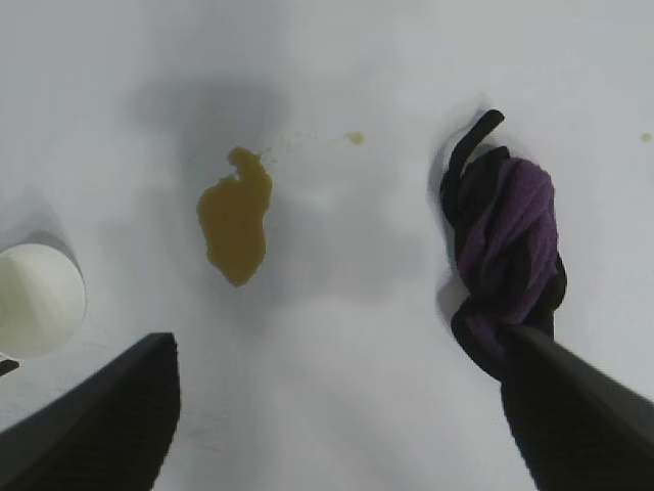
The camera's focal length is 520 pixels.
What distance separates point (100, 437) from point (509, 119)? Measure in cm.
23.6
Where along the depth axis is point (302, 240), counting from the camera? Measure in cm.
28.7
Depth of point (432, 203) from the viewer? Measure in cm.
27.0
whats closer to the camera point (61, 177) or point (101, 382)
point (101, 382)
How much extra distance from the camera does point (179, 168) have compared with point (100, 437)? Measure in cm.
22.6
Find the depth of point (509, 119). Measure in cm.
26.2
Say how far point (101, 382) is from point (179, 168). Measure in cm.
23.4
